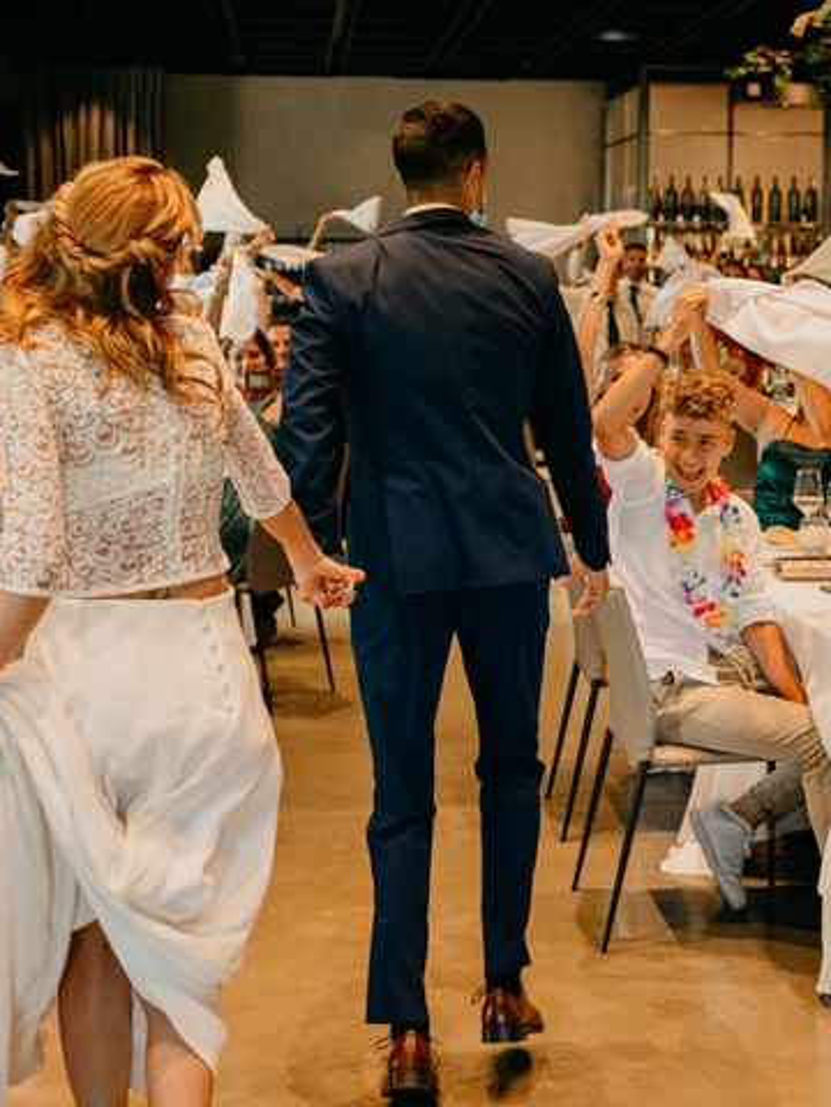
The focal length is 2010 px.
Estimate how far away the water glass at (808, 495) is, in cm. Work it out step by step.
Edge pixels: (802, 468), (810, 517)
True size ≈ 13.3 cm
Size in the image = √((810 − 802)² + (517 − 468)²) = 50 px
Depth = focal length × true size ÷ size in the image = 2010 × 13.3 ÷ 50 = 534.7 cm
